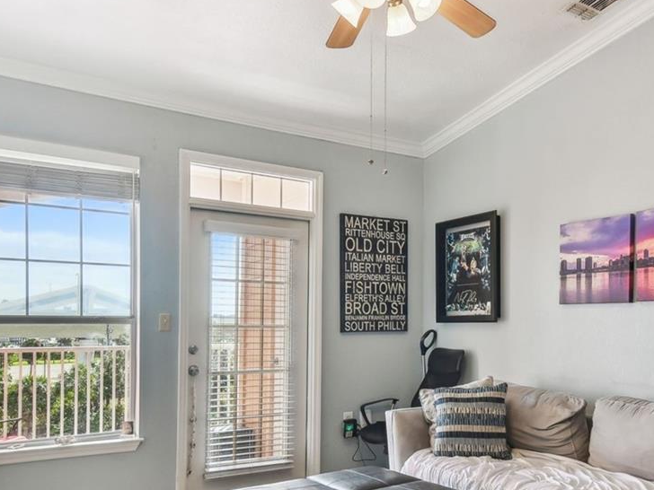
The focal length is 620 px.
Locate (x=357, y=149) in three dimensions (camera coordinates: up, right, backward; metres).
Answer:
(0.74, 0.27, -5.02)

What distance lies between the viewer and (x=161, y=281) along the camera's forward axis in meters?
4.12

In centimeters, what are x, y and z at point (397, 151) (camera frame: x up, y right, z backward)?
(76, 62, -518)

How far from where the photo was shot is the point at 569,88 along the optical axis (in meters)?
3.90

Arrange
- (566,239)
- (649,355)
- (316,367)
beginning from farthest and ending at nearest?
(316,367) → (566,239) → (649,355)

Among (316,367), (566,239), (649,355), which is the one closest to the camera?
(649,355)

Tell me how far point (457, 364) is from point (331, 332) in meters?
1.00

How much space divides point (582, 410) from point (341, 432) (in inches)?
76.0

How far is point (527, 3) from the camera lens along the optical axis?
10.8 ft

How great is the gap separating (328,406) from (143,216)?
6.16 ft

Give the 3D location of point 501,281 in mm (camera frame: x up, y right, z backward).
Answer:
(-272, 1285, -4337)

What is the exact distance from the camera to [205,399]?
13.9ft

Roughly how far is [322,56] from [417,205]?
5.90 feet

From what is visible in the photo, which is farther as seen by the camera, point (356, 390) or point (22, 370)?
point (356, 390)

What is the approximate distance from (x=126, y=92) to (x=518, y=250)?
276 centimetres

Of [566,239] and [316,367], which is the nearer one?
[566,239]

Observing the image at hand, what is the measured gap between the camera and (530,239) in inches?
162

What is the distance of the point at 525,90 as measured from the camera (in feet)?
13.8

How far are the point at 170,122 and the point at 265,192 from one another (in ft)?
2.55

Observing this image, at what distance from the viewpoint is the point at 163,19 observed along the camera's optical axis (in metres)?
3.42

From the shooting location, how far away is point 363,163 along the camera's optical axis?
16.5ft

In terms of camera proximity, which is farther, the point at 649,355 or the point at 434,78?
the point at 434,78

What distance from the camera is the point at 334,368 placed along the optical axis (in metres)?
4.68
